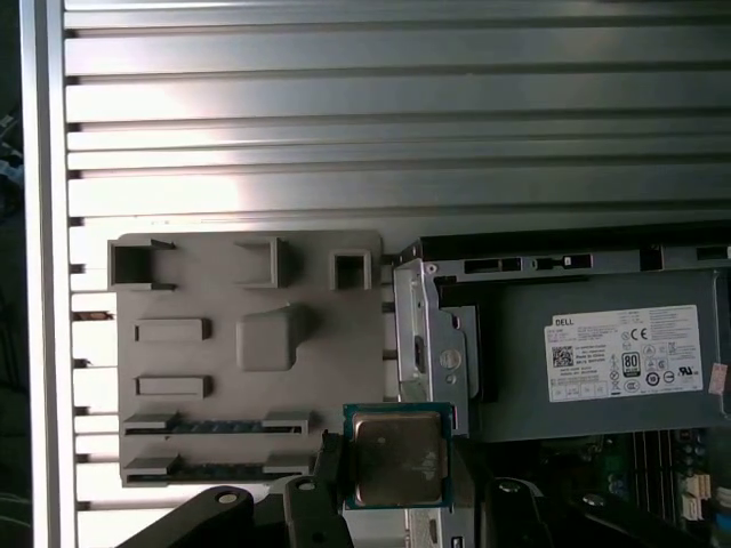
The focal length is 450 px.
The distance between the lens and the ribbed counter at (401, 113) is 38.0cm.
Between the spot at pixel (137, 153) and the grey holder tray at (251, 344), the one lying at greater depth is the spot at pixel (137, 153).
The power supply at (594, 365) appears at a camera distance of 22.1cm.
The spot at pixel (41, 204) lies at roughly 37.6cm from the camera.
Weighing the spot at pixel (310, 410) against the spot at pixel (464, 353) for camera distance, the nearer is the spot at pixel (464, 353).
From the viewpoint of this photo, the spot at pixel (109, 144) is 37.8cm away.
